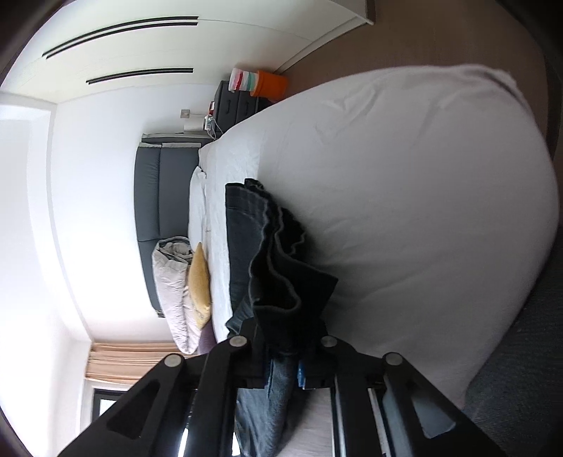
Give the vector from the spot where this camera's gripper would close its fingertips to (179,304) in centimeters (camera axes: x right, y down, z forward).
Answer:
(-88.7, 47.9, 152.9)

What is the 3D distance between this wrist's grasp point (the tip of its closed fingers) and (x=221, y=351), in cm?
6.1

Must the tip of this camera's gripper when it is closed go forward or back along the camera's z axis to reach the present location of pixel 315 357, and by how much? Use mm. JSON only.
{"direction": "back", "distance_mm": 54}

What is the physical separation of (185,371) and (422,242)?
0.343ft

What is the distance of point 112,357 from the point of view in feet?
5.95

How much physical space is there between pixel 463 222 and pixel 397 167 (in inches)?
1.62

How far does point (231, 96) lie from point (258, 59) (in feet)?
1.35

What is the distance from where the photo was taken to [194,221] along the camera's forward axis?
5.460 ft

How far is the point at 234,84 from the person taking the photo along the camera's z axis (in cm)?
124.4

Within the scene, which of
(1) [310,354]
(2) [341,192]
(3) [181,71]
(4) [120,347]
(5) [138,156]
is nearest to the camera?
(1) [310,354]

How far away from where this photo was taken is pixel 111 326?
2.07 metres

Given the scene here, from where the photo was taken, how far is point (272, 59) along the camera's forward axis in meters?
1.10

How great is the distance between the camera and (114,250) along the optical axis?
1851 millimetres

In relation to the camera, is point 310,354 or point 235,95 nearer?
point 310,354

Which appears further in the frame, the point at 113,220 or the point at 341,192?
the point at 113,220

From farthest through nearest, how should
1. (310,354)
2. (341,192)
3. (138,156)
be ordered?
(138,156), (341,192), (310,354)

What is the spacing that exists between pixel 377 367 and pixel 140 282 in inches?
103.97

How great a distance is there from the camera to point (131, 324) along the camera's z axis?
217.0 centimetres

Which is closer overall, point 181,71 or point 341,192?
point 341,192

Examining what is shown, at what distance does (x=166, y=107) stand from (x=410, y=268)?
2.31 metres

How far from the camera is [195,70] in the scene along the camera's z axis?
122.2 centimetres

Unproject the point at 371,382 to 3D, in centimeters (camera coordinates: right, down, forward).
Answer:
(3.2, 5.0, 6.3)

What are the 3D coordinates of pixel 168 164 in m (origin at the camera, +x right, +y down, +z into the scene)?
(-1.049, -0.734, 1.681)

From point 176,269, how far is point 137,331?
1.58 meters

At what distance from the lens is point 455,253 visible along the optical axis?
6.2cm

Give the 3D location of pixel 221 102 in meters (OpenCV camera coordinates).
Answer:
(-0.496, -1.150, 1.421)

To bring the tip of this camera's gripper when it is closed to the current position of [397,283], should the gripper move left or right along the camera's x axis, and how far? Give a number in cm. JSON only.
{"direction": "right", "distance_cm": 5.1}
